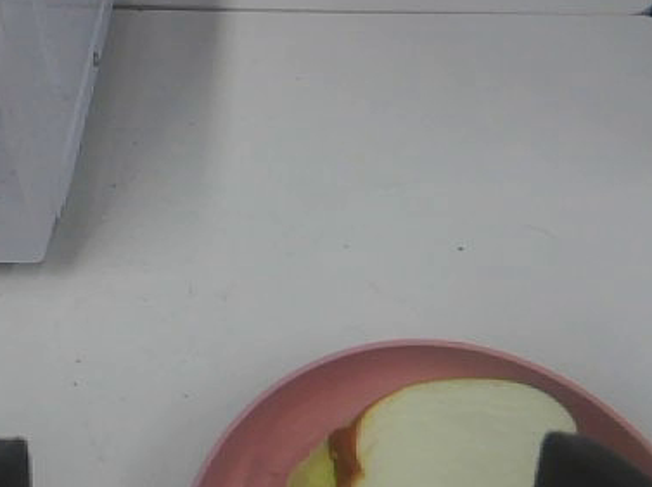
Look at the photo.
[INFO] the point at 343,263 depth (from camera): 462 millimetres.
[INFO] the point at 602,28 depth: 614 millimetres.
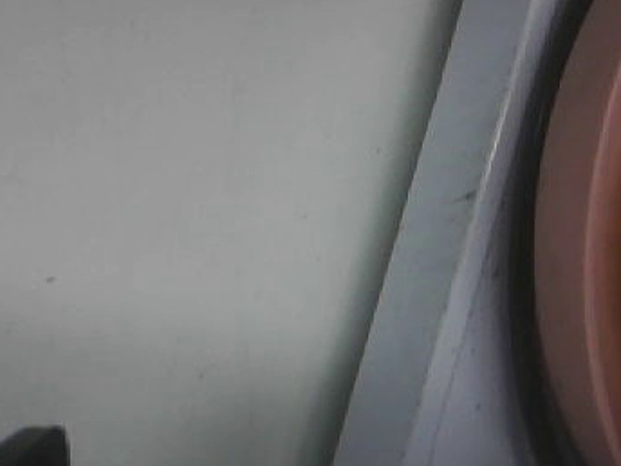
[INFO] the point at 78,165 depth (from camera): 220 millimetres.
[INFO] the point at 363,40 depth: 254 millimetres.
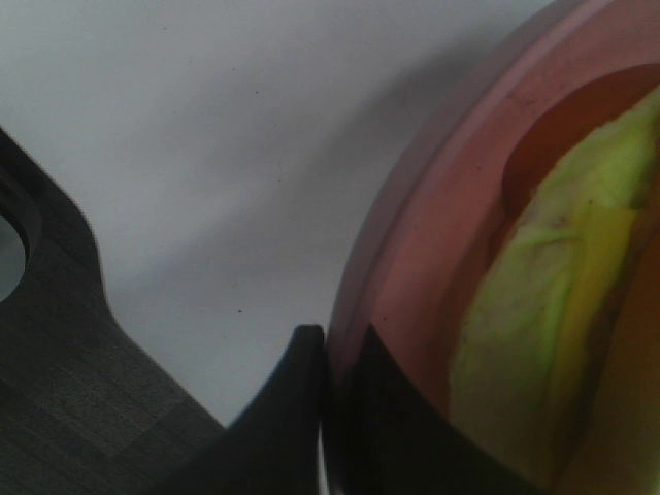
[INFO] the point at 178,427 depth (from camera): 1099 millimetres.
[INFO] the point at 86,213 depth: 214 millimetres.
